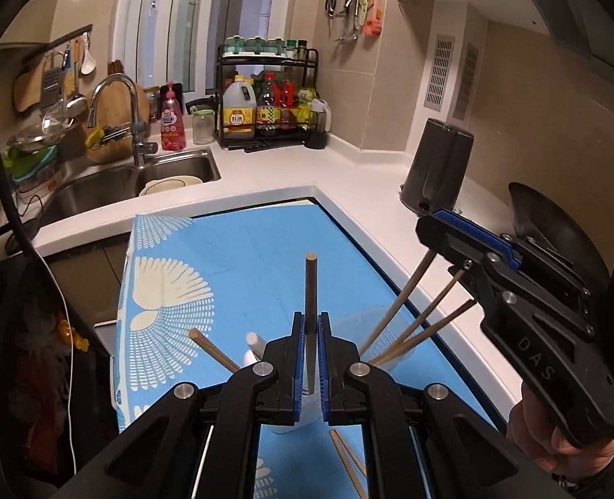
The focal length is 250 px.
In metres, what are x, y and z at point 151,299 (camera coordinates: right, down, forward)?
(-0.264, 0.083, 0.366)

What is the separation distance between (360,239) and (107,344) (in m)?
0.875

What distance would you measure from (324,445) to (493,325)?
10.82 inches

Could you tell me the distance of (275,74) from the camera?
32.28 inches

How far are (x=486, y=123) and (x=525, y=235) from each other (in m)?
0.560

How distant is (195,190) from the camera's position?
1.926ft

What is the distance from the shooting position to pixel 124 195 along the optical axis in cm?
63.9

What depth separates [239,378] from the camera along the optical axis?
0.239ft

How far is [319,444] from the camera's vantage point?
241 mm

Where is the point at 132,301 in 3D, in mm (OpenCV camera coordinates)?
(-293, 86, 346)

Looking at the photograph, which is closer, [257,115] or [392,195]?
[392,195]

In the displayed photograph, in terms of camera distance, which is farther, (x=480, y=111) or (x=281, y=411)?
(x=480, y=111)

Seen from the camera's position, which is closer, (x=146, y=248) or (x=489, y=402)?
(x=489, y=402)

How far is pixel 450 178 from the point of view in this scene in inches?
20.20

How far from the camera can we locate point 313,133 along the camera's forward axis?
2.976 ft

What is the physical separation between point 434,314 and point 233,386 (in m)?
0.384

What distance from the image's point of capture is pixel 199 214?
0.561 meters
